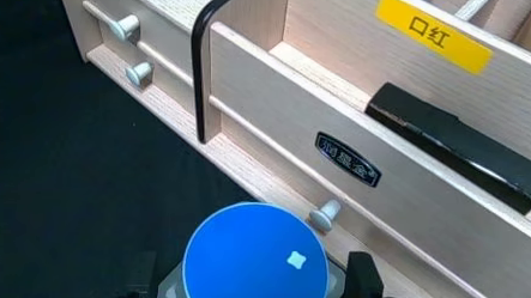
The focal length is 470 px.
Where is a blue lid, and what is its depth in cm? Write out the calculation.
Pixel: (253, 262)
Edges: (183, 274), (326, 274)
Size in pixels = 326 − 183 = 143 px
Physical size ≈ 5.2 cm
Distance from the camera = focal length × physical size / size in pixels = 470 × 5.2 / 143 = 17.1 cm
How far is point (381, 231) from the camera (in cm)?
20.7
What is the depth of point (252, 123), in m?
0.226
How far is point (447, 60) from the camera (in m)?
0.195
